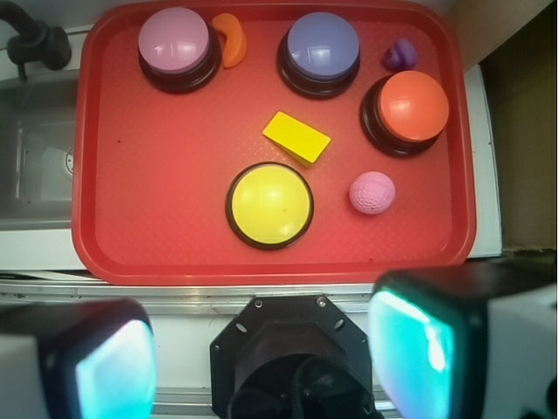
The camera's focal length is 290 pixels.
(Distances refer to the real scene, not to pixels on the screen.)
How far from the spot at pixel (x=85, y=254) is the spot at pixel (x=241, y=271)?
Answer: 156 mm or so.
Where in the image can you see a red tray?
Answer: (x=97, y=157)
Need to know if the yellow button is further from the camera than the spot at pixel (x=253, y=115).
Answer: No.
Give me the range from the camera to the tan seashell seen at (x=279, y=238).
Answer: I can't spot any tan seashell.
